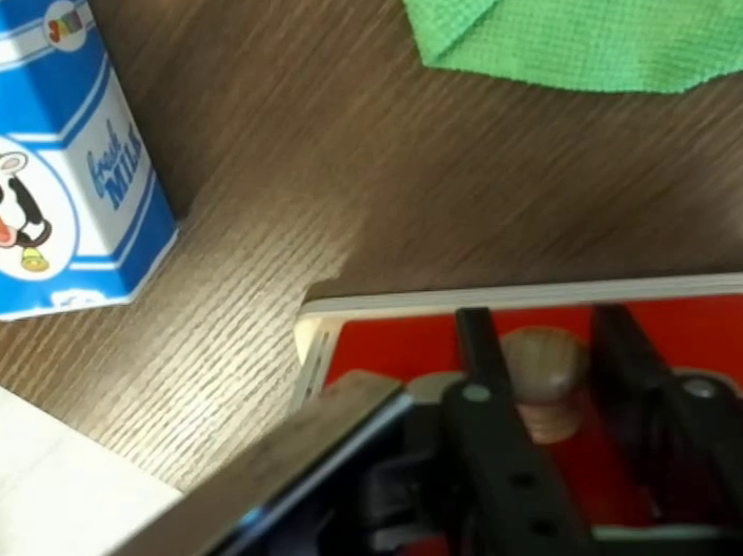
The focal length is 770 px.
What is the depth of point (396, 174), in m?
0.216
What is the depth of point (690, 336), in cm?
19.3
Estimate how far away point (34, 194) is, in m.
0.182
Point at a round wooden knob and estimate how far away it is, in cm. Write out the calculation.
Position in the image: (541, 350)
Endpoints: (538, 327), (566, 437)
Apparent size = sqrt((566 - 538)**2 + (437 - 327)**2) = 114 px
True size ~ 2.6 cm
Distance from the camera = focal length * true size / apparent size = 770 * 2.6 / 114 = 17.6 cm
